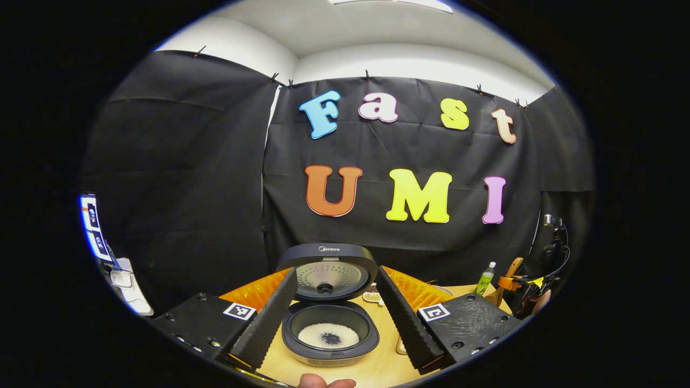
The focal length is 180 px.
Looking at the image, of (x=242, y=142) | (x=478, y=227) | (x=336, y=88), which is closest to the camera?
(x=478, y=227)

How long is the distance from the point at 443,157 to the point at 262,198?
3.788 ft

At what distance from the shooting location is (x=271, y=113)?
3.384 feet

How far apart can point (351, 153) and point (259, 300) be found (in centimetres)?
95.2

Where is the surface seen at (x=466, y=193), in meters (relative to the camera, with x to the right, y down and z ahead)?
(0.654, -0.019, 0.761)

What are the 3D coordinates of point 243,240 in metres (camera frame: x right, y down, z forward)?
(-0.617, 0.309, 0.896)

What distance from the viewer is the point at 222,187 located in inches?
30.40

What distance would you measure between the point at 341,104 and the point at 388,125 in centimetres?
34.2

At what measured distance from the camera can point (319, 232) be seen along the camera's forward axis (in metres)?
1.000

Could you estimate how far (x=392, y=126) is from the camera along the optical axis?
88.4cm

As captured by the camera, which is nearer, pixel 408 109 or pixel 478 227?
pixel 478 227

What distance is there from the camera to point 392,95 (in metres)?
0.869

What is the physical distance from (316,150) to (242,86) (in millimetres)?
714

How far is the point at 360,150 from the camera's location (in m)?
0.942

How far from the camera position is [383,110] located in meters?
0.887

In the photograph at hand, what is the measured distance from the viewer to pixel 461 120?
75.2 centimetres

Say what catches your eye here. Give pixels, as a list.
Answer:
- wooden spoon (512, 269)
- rice cooker (330, 345)

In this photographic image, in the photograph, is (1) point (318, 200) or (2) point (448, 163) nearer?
(2) point (448, 163)
